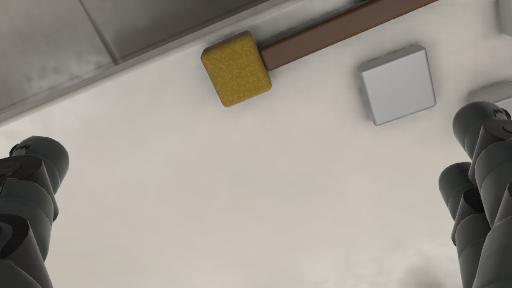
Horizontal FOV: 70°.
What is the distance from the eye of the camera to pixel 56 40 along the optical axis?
1027 mm

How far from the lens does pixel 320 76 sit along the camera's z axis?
0.948ft

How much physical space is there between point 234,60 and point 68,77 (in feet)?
3.24

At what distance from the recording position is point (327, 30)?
25.3 cm

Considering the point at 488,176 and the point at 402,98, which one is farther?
the point at 402,98

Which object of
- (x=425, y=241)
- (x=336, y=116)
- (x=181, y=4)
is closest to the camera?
(x=336, y=116)

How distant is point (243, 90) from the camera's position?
267 mm

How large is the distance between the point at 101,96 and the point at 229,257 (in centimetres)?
20.0

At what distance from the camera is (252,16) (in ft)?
0.89

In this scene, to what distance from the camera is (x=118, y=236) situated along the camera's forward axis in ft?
1.19

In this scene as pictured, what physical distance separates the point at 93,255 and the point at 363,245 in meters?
0.28

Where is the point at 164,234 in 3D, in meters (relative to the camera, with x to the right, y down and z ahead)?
(-0.091, 0.090, 0.362)

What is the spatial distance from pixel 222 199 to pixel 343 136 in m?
0.12

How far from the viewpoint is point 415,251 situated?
368 mm

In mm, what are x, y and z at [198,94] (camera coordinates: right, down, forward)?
(-47, -40, 297)

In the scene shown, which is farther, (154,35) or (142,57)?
(154,35)

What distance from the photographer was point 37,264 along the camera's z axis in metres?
0.08

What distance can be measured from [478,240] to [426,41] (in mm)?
220

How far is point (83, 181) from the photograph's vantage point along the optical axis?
0.34 meters

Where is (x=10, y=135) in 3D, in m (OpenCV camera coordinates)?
(-0.212, -0.007, 0.315)

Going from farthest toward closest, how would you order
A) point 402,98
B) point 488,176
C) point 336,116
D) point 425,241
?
point 425,241 > point 336,116 > point 402,98 > point 488,176

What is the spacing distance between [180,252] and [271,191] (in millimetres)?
118
